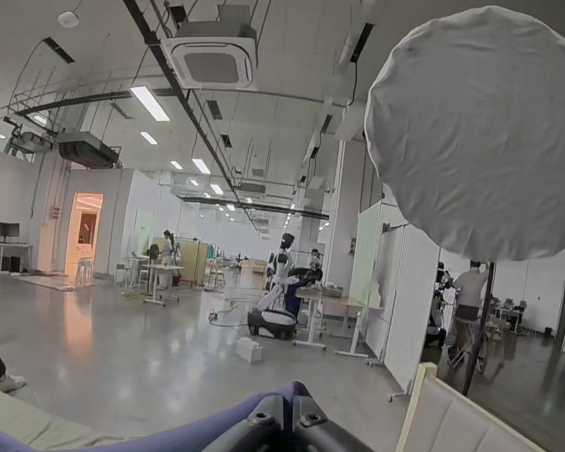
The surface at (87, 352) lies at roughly 2.214 meters from the camera.
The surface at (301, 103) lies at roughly 5.893 meters from the camera.
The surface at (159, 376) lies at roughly 2.082 meters from the camera.
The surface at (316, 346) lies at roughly 3.495 meters from the camera.
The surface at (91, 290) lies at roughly 4.801 meters from the camera.
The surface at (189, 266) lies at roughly 6.313 meters from the camera.
